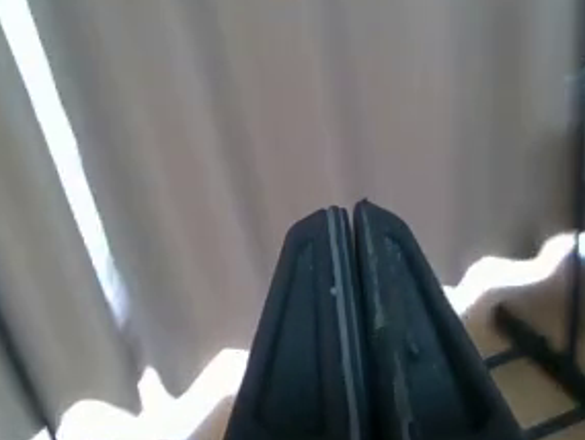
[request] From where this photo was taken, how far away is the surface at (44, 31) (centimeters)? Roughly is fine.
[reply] 85 centimeters
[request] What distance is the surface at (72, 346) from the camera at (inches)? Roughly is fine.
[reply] 43 inches
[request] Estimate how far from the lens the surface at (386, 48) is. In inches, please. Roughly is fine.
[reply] 41 inches
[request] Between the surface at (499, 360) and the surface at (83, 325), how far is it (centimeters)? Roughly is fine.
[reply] 68 centimeters
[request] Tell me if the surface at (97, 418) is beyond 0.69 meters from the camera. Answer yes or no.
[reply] yes
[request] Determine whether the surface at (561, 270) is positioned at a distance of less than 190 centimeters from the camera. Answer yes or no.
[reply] yes
